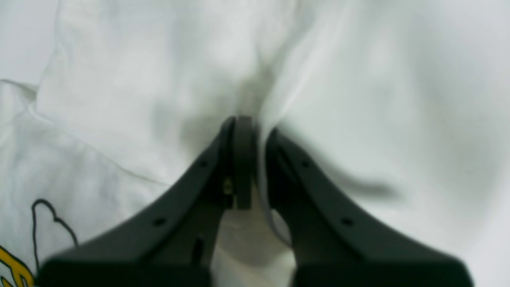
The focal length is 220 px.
Tell me which of the T-shirt at 338,79 and point 133,155 sits nearer to the lens. Answer in a sentence. Answer: Comparing the T-shirt at 338,79 and point 133,155, the smaller distance from the camera belongs to the T-shirt at 338,79.
Point 112,194 — depth? Answer in a sentence. Answer: The depth of point 112,194 is 5.6 inches.
Find which of point 478,199 and point 119,148 lies farther from the camera. Answer in a sentence. Answer: In this photo, of point 478,199 and point 119,148, the more distant one is point 119,148.
How far from the camera would you say point 124,135 is? Answer in a sentence. Answer: Point 124,135 lies at roughly 5.6 inches from the camera.
Tell me the distance from the viewpoint to point 126,100. Answer in a sentence. Answer: In camera coordinates, point 126,100 has a depth of 5.5 inches.
